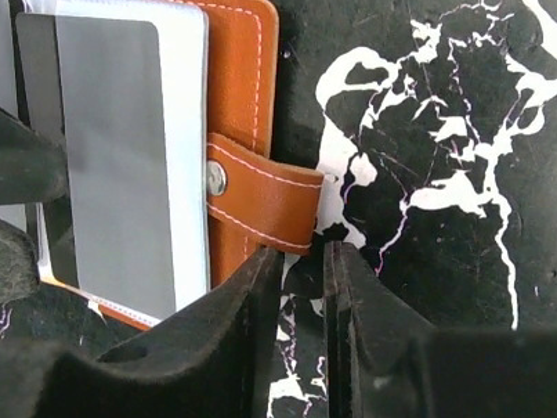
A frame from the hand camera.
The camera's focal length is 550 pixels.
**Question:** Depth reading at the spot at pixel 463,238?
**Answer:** I'd estimate 5.4 in.

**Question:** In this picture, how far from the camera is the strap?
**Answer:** The camera is 5.3 in from the strap.

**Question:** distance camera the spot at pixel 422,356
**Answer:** Around 1.5 in.

